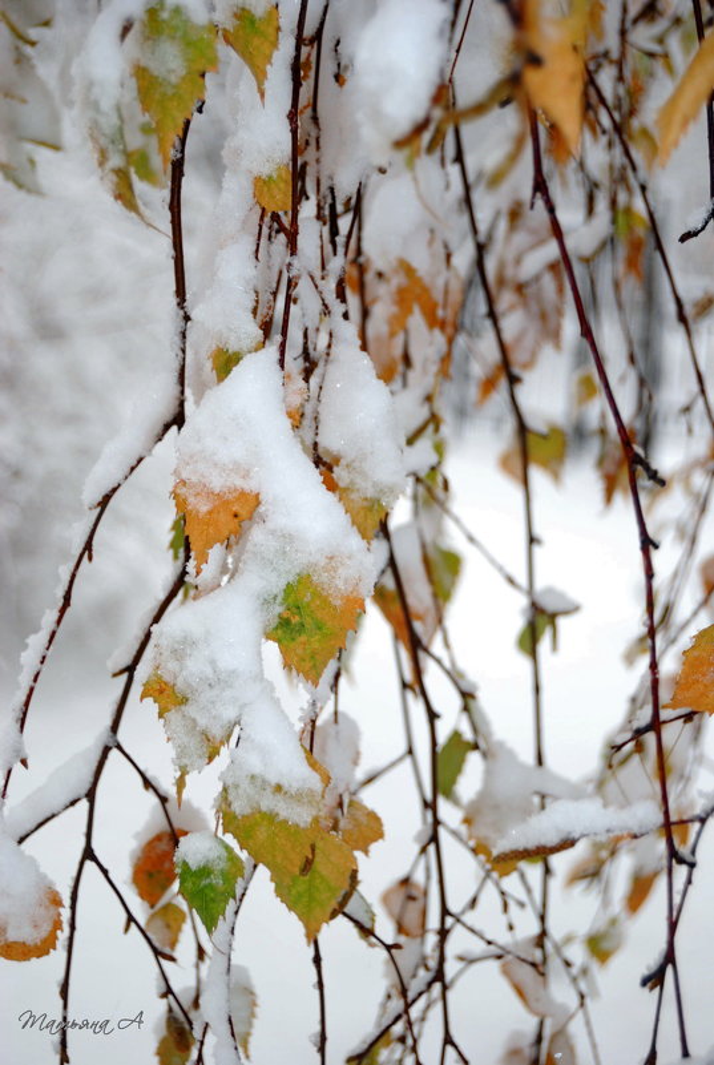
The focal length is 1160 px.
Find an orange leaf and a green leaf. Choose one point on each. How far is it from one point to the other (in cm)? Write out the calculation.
Orange leaf: at (212, 515), depth ≈ 31.1 cm
Green leaf: at (298, 863), depth ≈ 31.9 cm
Offset in the image plane ≈ 9.8 cm
Depth offset = 31.9 - 31.1 = 0.8 cm
Straight-line distance = sqrt(offset in the image plane^2 + depth offset^2) = sqrt(9.8^2 + 0.8^2) = 9.8 cm
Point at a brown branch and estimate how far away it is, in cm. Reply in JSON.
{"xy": [644, 532], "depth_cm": 35.7}
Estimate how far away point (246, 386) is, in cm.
32.4
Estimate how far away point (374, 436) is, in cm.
35.7
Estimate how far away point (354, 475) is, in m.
0.359
